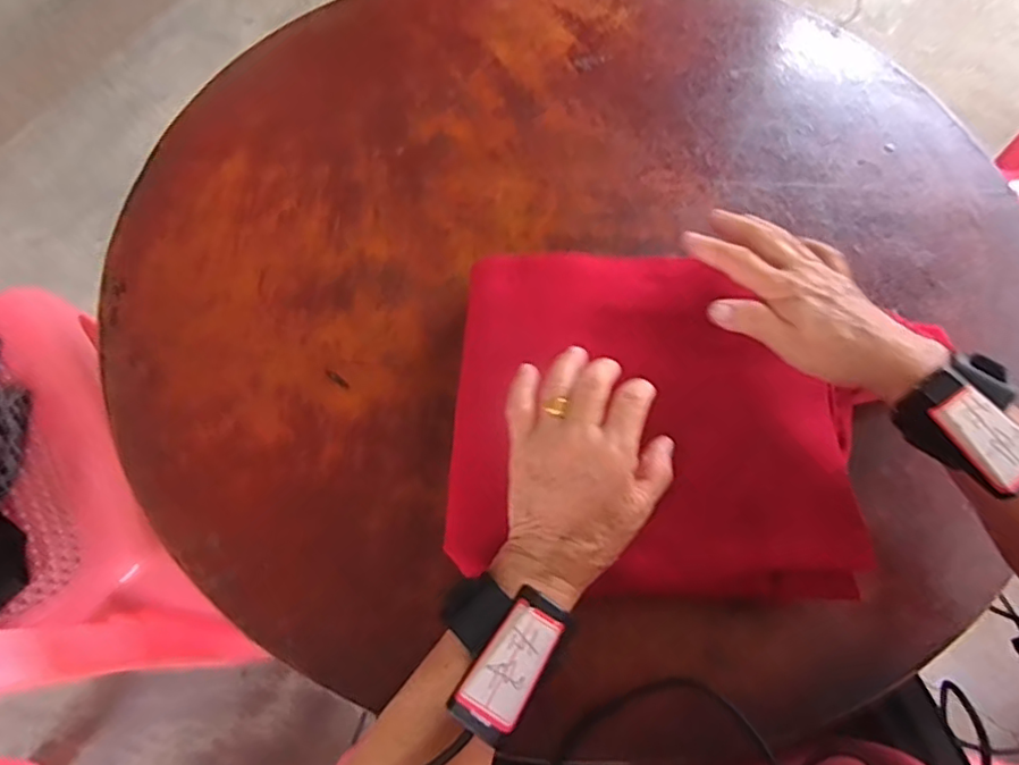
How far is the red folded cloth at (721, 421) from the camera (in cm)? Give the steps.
Endpoints: (456, 398), (865, 398)
True span: about 28.7 cm
Span in the image = 865 - 456 = 409 px
Focal length: about 640 px
Depth = focal length * true span / span in the image = 640 * 28.7 / 409 = 44.9 cm
